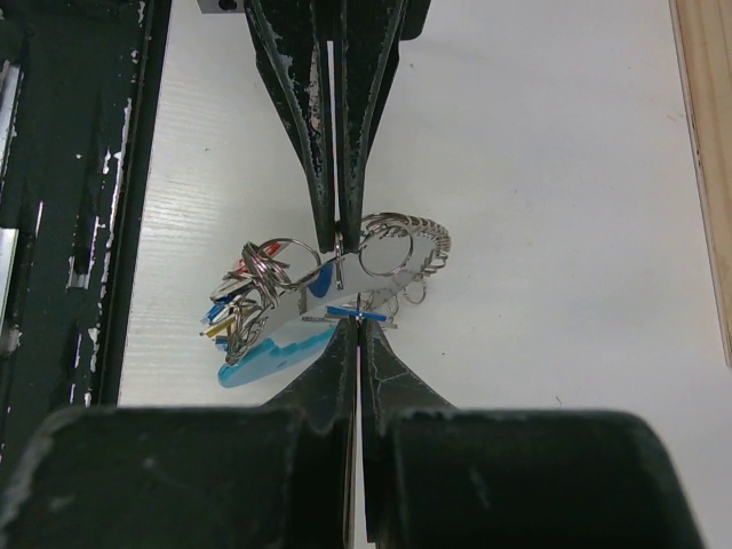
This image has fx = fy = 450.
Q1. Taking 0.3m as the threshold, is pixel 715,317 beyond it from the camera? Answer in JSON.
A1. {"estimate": true}

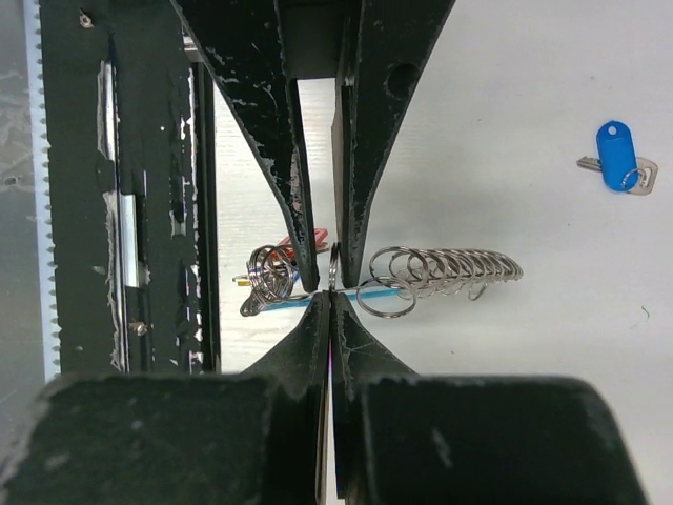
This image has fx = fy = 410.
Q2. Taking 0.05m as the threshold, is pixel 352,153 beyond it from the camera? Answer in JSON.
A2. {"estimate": true}

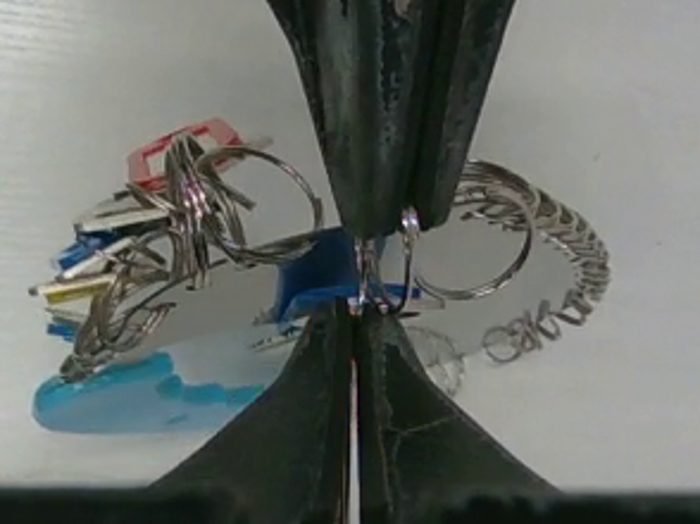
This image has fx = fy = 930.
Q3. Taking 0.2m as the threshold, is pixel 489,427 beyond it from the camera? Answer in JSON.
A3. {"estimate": true}

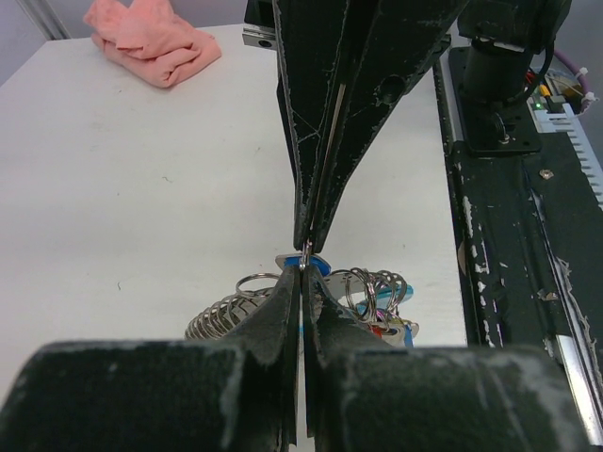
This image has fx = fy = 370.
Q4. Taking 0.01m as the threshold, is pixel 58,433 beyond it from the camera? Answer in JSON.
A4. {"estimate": true}

